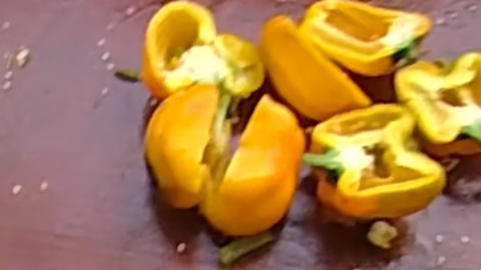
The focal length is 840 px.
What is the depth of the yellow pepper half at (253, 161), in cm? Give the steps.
Opposite edges: (292, 113), (222, 233)
True size ~ 7.9 cm
Size in the image = sqrt((292 - 222)**2 + (233 - 113)**2) = 139 px
Distance = focal length * true size / size in the image = 840 * 7.9 / 139 = 47.7 cm
